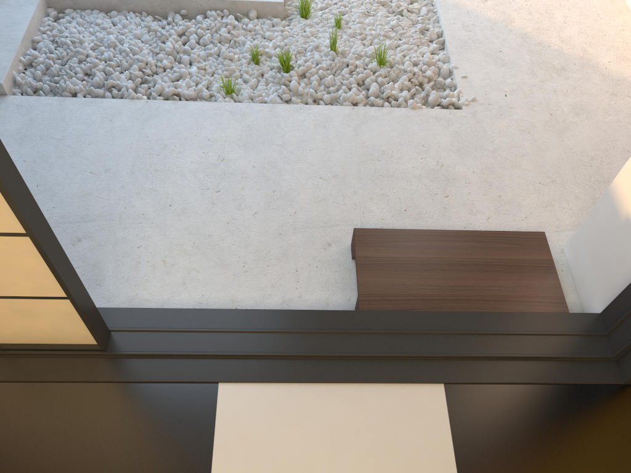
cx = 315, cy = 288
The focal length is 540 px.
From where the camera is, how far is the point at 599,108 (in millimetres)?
2541

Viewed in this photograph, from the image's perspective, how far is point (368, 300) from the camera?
1.79m

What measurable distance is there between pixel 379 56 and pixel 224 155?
954 millimetres

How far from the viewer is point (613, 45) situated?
9.25ft

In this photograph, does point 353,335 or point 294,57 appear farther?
point 294,57

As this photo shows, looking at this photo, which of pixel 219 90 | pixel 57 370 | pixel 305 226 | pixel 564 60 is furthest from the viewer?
pixel 564 60

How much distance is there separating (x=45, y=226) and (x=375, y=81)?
6.08 ft

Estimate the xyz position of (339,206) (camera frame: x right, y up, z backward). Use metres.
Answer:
(0.10, 0.32, -2.14)

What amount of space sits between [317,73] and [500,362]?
1644mm

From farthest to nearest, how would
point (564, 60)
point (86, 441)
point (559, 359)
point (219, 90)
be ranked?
point (564, 60) → point (219, 90) → point (559, 359) → point (86, 441)

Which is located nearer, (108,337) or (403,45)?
(108,337)

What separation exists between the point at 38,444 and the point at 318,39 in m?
2.25

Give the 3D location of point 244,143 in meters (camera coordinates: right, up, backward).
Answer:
(-0.30, 0.61, -2.29)

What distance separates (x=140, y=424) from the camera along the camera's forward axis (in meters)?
1.50

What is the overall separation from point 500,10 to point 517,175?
123cm

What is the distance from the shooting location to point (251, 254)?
199cm

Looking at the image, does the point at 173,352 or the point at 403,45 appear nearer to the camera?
the point at 173,352

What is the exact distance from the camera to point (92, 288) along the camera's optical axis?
6.16 feet

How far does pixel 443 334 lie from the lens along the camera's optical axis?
1.68m

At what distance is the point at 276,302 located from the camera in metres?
1.89

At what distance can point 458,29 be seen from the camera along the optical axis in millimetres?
2819

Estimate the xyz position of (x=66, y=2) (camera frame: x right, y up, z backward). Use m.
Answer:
(-1.26, 1.44, -2.75)

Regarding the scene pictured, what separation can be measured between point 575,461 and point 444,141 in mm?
1414
